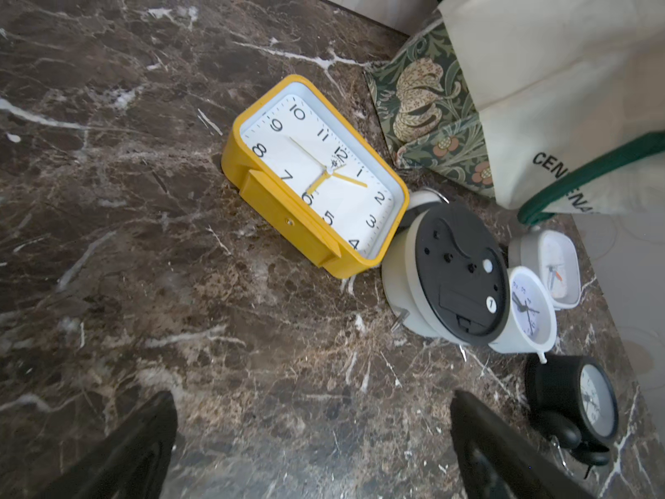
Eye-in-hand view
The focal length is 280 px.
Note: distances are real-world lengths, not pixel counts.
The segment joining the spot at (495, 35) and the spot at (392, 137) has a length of 0.123 meters.
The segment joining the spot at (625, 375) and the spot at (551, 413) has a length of 0.292 meters.
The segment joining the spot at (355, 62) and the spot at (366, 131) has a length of 0.093 meters.
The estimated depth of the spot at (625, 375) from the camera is 0.475 meters.
